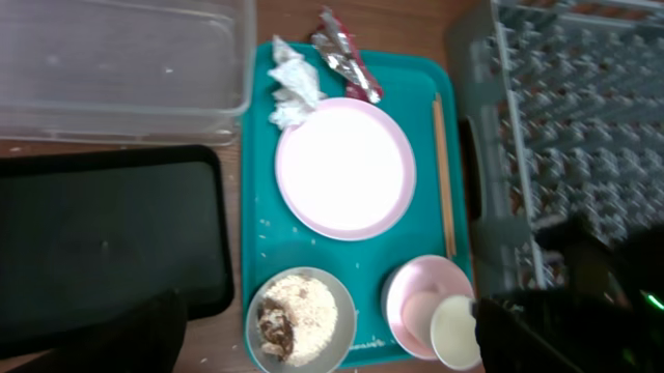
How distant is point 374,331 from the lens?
0.428 meters

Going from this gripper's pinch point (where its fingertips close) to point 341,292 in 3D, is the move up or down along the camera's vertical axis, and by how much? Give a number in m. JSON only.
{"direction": "down", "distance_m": 0.087}

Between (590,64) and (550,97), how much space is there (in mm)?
122

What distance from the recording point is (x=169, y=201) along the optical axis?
38.9 centimetres

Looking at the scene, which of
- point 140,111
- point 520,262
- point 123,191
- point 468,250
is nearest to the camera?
point 140,111

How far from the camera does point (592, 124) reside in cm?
56.1

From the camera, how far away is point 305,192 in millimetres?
430

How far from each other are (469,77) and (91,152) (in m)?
0.494

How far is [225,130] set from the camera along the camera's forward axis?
40.0 centimetres

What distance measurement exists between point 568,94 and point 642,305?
47.6 cm

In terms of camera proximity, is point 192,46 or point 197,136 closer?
point 197,136

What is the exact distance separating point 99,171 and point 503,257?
500 millimetres

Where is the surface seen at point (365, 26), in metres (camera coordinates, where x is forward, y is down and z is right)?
(0.501, -0.241, 0.049)

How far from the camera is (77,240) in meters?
0.359

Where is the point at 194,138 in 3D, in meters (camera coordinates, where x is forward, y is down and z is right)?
(0.399, -0.059, -0.164)

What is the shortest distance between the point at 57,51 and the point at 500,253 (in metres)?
0.591

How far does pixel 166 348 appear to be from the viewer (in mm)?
84

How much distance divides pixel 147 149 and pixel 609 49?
0.740 m

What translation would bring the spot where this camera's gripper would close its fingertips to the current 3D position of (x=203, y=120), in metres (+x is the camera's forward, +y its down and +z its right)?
(0.255, -0.104, -0.134)

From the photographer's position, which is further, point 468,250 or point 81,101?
point 468,250

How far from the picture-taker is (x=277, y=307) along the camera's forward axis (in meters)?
0.388

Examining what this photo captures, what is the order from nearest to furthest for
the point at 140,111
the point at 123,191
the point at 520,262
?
the point at 140,111, the point at 123,191, the point at 520,262

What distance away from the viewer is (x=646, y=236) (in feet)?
0.688

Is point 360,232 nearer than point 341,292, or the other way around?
point 341,292

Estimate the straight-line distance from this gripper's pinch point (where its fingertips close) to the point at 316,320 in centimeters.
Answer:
32.6

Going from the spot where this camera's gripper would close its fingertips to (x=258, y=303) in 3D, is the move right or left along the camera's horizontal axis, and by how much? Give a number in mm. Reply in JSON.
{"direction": "left", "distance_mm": 84}

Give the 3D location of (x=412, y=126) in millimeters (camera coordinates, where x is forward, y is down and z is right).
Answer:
(490, -88, 116)
